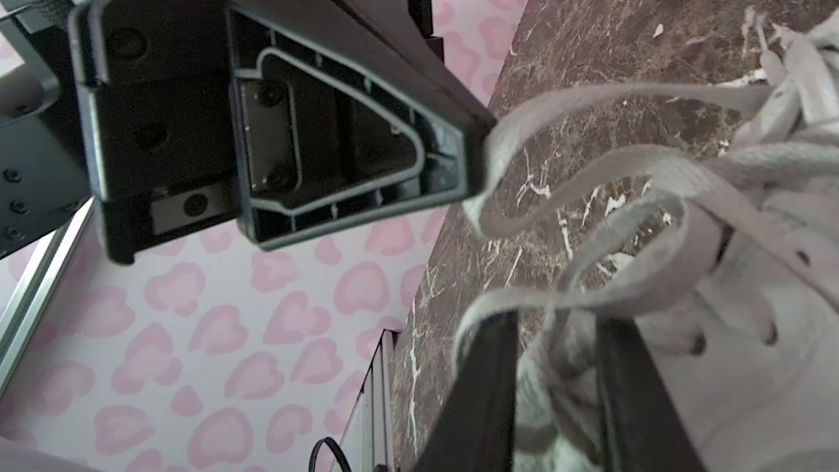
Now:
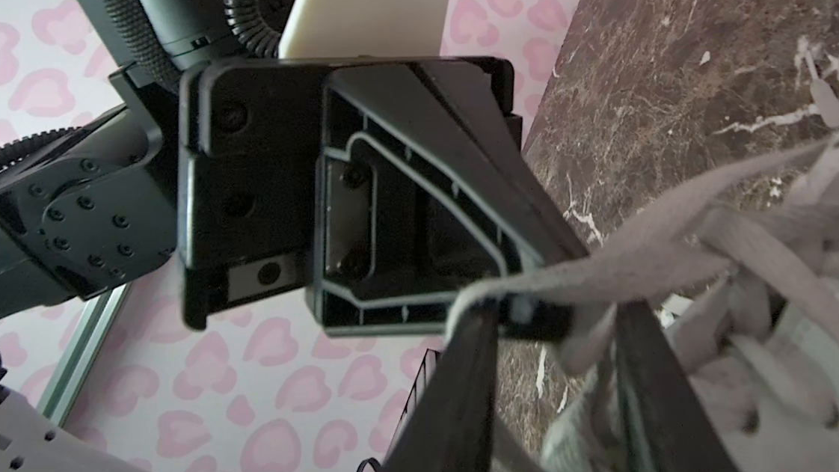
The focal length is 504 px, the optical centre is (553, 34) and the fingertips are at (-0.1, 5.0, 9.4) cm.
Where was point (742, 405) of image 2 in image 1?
[690, 330]
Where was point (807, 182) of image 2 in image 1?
[751, 128]
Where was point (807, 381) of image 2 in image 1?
[748, 305]
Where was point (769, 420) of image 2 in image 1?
[714, 342]
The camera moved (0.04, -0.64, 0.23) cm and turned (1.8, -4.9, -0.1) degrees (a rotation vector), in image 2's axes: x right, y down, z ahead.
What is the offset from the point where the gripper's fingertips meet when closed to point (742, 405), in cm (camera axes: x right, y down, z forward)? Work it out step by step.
Same point in image 1: (690, 330)
Lens distortion: small
Without the rotation = (690, 330) rotated by (-1.8, 4.9, 0.1) degrees = (740, 361)
Shift in y = 361 - 405 = -44 px
Pixels from centre = 361 - 34 = 327 px
Depth = (focal length × move down - pixels from centre × move ahead) / shift = (504 × (-0.64) - 327 × 0.23) / (-44) = (-322.56 - 75.21) / (-44) = -397.77 / (-44) = 9.0 cm
Right of the camera ≈ 3.4 cm
Down from the camera ≈ 6.3 cm
From the fingertips = (right, down, depth) - fingertips = (3.4, 6.3, 9.0) - (-0.1, 5.0, 9.4) = (3.5, 1.3, -0.4) cm
Would closing now pinch that exact spot? maybe
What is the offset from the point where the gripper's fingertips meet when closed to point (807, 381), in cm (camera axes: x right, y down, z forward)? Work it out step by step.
Same point in image 1: (748, 305)
Lens distortion: small
Without the rotation = (748, 305) rotated by (-1.8, 4.9, 0.1) degrees = (803, 337)
Shift in y = 337 - 381 = -44 px
Pixels from centre = 337 - 34 = 303 px
Depth = (focal length × move down - pixels from centre × move ahead) / shift = (504 × (-0.64) - 303 × 0.23) / (-44) = (-322.56 - 69.69) / (-44) = -392.25 / (-44) = 8.9 cm
Right of the camera ≈ 4.5 cm
Down from the camera ≈ 5.8 cm
From the fingertips = (right, down, depth) - fingertips = (4.5, 5.8, 8.9) - (-0.1, 5.0, 9.4) = (4.6, 0.8, -0.5) cm
Would closing now pinch that exact spot? maybe
